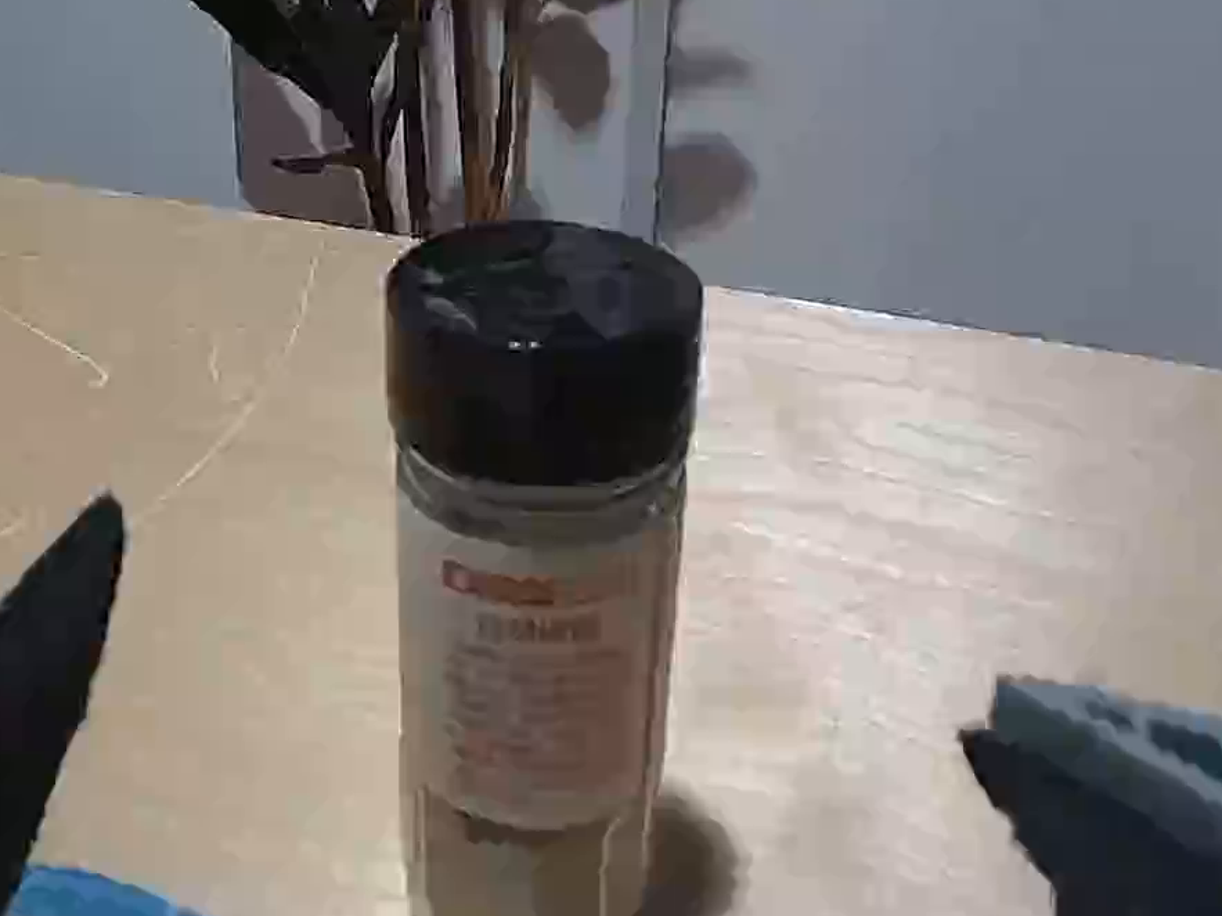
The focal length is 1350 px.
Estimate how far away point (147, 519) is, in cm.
33.3
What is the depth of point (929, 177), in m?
1.626
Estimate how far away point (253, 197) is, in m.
1.703
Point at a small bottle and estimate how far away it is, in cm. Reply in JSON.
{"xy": [534, 342], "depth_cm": 16.1}
